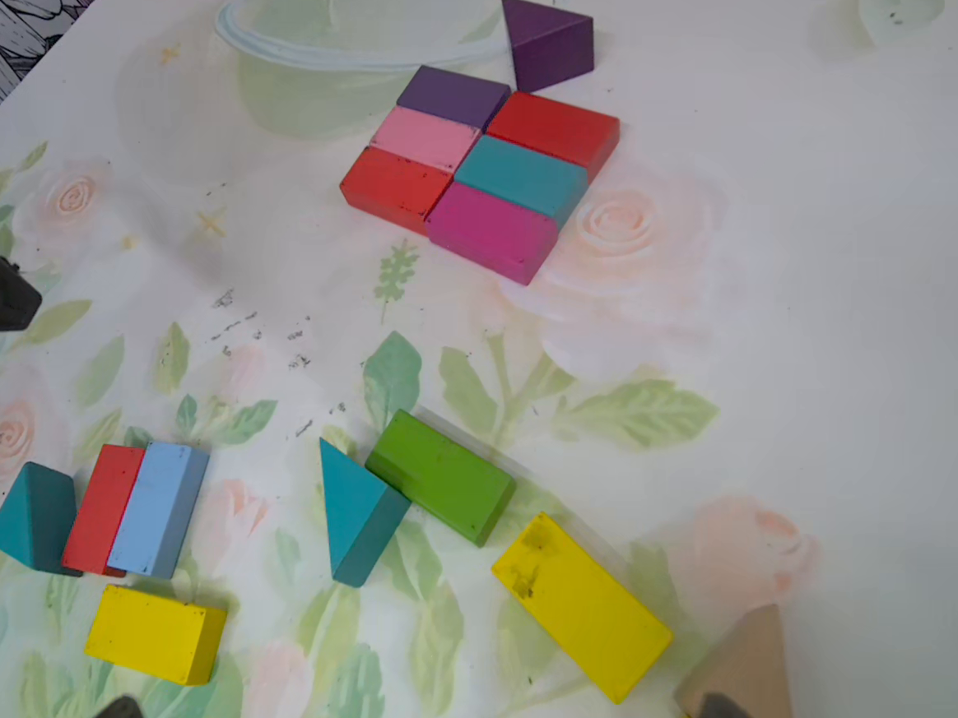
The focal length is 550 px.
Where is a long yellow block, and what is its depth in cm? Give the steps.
Position in the image: (582, 606)
Endpoints: (552, 636), (610, 576)
Size in pixels = sqrt((610 - 552)^2 + (636 - 576)^2) = 83 px
True size: about 2.9 cm
Distance = focal length * true size / size in pixels = 550 * 2.9 / 83 = 19.2 cm
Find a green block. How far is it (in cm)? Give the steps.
Position in the image: (428, 466)
Endpoints: (379, 441), (500, 514)
Size in pixels = sqrt((500 - 379)^2 + (514 - 441)^2) = 141 px
True size: about 6.0 cm
Distance = focal length * true size / size in pixels = 550 * 6.0 / 141 = 23.4 cm
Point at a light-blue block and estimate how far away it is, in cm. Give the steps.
Position in the image: (154, 524)
Endpoints: (129, 499), (189, 520)
Size in pixels = sqrt((189 - 129)^2 + (520 - 499)^2) = 64 px
True size: about 3.2 cm
Distance = focal length * true size / size in pixels = 550 * 3.2 / 64 = 27.5 cm
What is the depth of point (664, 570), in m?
0.207
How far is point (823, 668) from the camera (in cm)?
18.4
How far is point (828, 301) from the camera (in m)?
0.223
